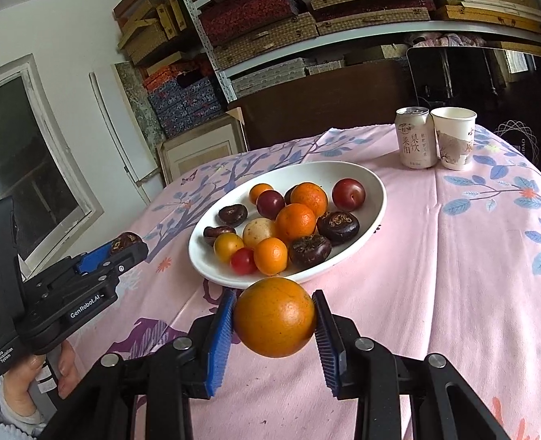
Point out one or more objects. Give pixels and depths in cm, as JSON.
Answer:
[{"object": "orange fruit", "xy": [275, 317], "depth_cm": 9.3}]

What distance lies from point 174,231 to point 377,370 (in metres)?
0.445

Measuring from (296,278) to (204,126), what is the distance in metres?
1.288

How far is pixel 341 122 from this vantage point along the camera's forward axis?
1074 millimetres

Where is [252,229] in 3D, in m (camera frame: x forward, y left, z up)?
(0.283, 0.021, -0.010)

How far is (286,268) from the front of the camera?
24.9cm

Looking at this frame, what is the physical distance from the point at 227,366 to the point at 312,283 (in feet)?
0.370

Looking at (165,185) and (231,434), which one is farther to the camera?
(165,185)

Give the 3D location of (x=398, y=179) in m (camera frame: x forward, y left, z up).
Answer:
(0.332, -0.188, 0.062)

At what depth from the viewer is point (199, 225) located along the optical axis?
0.351 meters

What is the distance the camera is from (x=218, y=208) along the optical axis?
15.27 inches

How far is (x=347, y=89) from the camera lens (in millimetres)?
981

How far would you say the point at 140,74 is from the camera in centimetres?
134.9

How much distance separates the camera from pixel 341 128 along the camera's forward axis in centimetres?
108.7

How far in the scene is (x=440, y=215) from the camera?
23.7 centimetres

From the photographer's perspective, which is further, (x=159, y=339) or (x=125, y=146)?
(x=125, y=146)

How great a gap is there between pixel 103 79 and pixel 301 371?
1.732m

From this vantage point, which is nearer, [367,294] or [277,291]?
[277,291]
